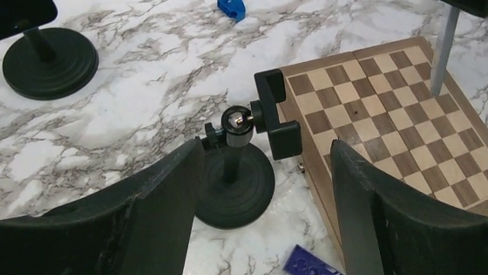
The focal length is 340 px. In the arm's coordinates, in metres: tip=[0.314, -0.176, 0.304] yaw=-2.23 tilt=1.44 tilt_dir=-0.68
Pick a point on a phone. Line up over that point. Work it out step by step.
Phone: at (28, 7)
Spot straight below the gripper: (234, 254)
Gap right in the image ≈ -0.212 m
Gap up in the image ≈ 0.179 m
Image right, in the arm's axes = (cos(yaw), sin(yaw)) = (cos(-2.23), sin(-2.23)) = (-0.612, -0.790)
Image up, in the arm's axes = (-sin(yaw), cos(yaw)) = (0.790, -0.612)
Move = gap right · image right + gap up · image up = -0.212 · (-0.612, -0.790) + 0.179 · (0.790, -0.612) = (0.271, 0.058) m
New position = tip + move = (0.314, -0.176) + (0.271, 0.058) = (0.585, -0.118) m
Length of the move = √(0.271² + 0.058²) = 0.277 m
Already lined up (within 0.02 m)? 0.277 ≥ 0.02, so no
